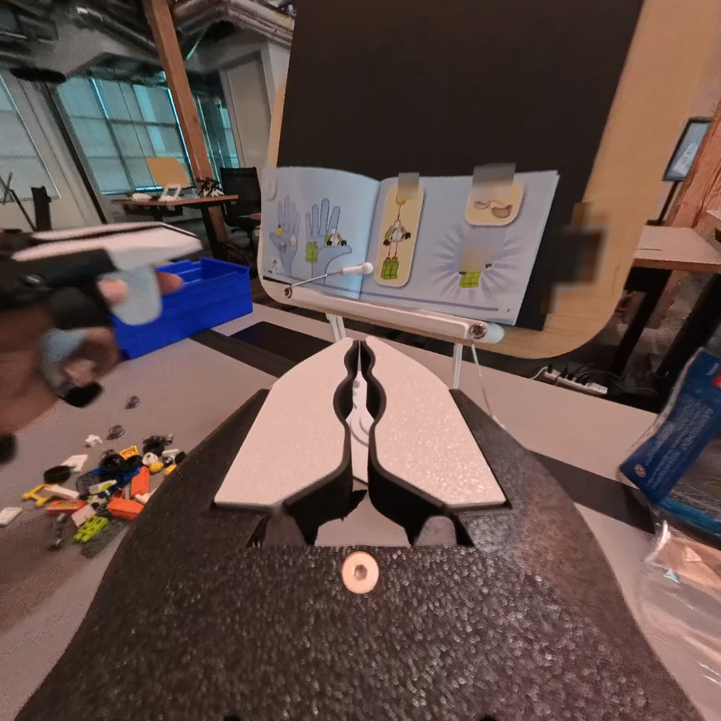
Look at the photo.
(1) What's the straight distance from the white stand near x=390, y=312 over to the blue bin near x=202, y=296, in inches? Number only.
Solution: 19.6
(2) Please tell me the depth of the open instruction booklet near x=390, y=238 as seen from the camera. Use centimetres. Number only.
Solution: 26.2
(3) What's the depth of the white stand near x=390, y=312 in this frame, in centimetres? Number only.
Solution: 25.4
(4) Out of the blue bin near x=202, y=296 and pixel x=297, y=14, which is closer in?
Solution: pixel x=297, y=14
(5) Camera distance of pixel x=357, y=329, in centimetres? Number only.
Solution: 222.4
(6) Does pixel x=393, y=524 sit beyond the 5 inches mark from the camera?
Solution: Yes
